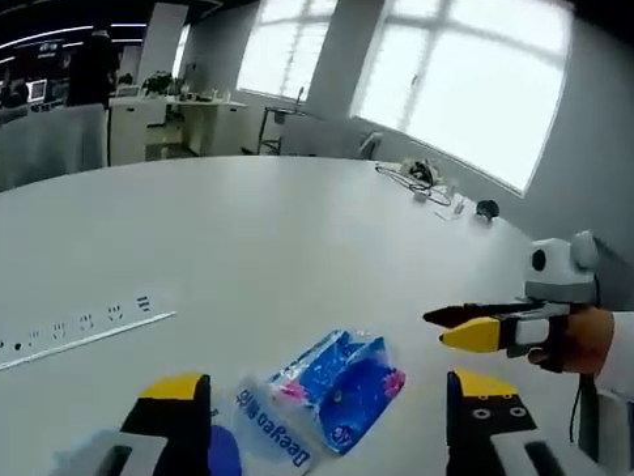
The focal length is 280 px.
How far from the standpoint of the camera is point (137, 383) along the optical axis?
201 millimetres

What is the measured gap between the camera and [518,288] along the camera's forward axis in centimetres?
60.3

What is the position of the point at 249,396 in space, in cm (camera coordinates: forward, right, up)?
(21.7, -6.4, -14.4)

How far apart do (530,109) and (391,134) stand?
1218 millimetres

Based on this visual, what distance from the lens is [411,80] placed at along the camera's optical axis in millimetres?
2018

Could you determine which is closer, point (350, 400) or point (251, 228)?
point (350, 400)

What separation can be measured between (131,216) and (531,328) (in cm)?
61.4

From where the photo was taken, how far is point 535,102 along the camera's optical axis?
134.2 centimetres

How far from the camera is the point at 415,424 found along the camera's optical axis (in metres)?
0.24

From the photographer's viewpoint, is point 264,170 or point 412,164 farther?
point 412,164

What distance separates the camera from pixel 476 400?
0.238 feet

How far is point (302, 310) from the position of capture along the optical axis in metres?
0.36

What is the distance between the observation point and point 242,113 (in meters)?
2.96

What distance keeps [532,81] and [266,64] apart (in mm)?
3244

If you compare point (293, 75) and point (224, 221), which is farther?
point (293, 75)

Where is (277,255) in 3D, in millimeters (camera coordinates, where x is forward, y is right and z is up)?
(457, -66, -29)

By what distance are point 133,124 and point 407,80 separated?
2624mm

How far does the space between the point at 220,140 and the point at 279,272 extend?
3030mm

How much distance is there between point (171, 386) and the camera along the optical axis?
0.09 metres

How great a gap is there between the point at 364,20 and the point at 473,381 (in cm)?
302.6

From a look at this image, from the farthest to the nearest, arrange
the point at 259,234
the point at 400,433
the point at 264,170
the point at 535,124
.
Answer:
the point at 535,124, the point at 264,170, the point at 259,234, the point at 400,433

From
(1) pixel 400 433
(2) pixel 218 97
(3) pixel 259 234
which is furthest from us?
(2) pixel 218 97

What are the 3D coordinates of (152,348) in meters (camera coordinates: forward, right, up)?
(0.243, -0.181, -0.116)
